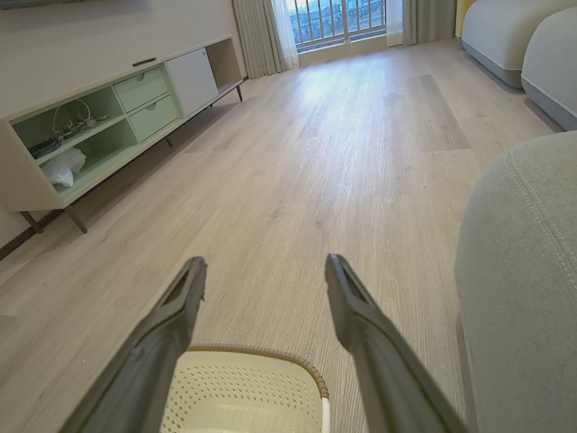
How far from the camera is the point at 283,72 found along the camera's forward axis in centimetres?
340.4

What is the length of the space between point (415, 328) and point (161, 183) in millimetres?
1319

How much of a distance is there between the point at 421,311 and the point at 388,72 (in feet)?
7.108

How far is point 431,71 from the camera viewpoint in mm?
2073

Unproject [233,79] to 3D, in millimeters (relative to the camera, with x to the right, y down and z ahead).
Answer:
(-453, -1128, 2433)

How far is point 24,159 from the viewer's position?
94.0cm

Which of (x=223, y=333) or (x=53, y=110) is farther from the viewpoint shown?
(x=53, y=110)

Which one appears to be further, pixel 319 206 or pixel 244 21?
pixel 244 21

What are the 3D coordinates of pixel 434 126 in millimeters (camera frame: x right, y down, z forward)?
(633, -390, 1353)

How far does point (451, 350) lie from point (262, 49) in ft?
11.677

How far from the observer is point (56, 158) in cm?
111.1

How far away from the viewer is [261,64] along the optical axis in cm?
344.1

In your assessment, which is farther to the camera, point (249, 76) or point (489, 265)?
point (249, 76)

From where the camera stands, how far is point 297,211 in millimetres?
1025

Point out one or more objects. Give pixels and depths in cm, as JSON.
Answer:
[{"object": "basket", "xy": [238, 391], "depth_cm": 49.2}, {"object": "seat", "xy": [558, 271], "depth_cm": 24.7}]

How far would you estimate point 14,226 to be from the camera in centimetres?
118.5

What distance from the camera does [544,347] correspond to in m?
0.226

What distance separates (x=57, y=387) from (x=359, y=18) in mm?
3802
